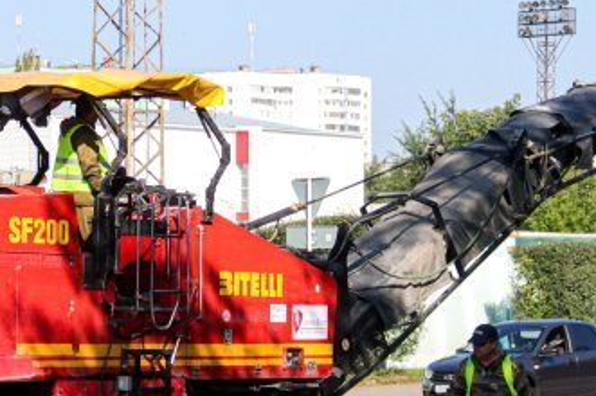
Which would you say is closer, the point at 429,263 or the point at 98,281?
the point at 98,281

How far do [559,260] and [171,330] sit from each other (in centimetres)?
2649

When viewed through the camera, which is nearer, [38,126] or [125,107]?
[38,126]

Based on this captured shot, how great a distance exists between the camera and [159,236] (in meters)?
13.8

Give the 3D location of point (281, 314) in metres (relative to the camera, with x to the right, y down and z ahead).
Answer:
(-0.14, 1.00, 14.87)

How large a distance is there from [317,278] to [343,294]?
0.46m

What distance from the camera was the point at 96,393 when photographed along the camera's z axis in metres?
13.5

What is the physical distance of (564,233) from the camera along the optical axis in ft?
147

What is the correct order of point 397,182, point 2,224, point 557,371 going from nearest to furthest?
1. point 2,224
2. point 557,371
3. point 397,182

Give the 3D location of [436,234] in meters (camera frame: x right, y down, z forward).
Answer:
(1.32, 0.35, 16.54)

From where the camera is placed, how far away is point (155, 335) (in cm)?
1382

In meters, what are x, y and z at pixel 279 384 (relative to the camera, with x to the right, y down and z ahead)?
(-0.16, 1.62, 15.01)

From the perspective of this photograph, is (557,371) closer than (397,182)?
Yes

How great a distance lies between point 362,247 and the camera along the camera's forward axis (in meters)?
16.5

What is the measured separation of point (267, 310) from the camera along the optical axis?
14.7m

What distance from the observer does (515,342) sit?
28.0 m

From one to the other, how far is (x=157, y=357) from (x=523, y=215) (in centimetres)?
503

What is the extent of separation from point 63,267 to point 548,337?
1581cm

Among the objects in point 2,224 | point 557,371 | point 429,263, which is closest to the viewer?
point 2,224

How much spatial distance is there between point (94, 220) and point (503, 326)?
16191mm

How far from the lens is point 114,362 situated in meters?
13.6

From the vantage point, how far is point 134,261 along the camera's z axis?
13653mm

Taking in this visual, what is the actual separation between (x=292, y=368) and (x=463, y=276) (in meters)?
2.66
